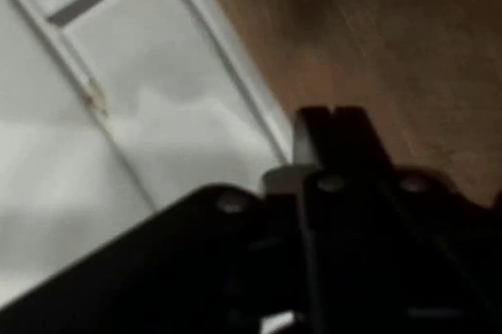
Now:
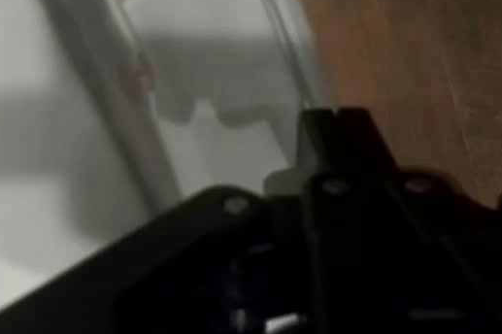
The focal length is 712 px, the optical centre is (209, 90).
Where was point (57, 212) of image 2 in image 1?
[33, 234]
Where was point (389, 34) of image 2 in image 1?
[335, 94]
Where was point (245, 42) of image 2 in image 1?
[179, 53]
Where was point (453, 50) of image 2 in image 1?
[398, 100]
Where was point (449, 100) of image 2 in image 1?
[404, 148]
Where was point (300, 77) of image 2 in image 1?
[235, 79]
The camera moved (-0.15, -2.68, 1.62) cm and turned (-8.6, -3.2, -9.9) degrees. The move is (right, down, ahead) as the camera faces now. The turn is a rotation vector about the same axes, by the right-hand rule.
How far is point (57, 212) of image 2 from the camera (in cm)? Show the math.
In image 1: (33, 234)
Lens distortion: small
Corrected for the turn = (33, 234) rotated by (8.6, 3.2, 9.9) degrees = (65, 97)
Shift in y = 97 - 212 = -115 px
Pixels from centre = 97 - 90 = 7 px
Depth = (focal length * move down - pixels from centre * move ahead) / shift = (712 * (-2.68) - 7 * 1.62) / (-115) = (-1908.16 - 11.34) / (-115) = -1919.5 / (-115) = 16.7 cm
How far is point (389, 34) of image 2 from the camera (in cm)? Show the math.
In image 1: (335, 94)
Lens distortion: small
Corrected for the turn = (335, 94) rotated by (8.6, 3.2, 9.9) degrees = (384, 12)
Shift in y = 12 - 34 = -22 px
Pixels from centre = 12 - 90 = -78 px
Depth = (focal length * move down - pixels from centre * move ahead) / shift = (712 * (-2.68) - (-78) * 1.62) / (-22) = (-1908.16 - (-126.36)) / (-22) = -1781.8 / (-22) = 81.0 cm
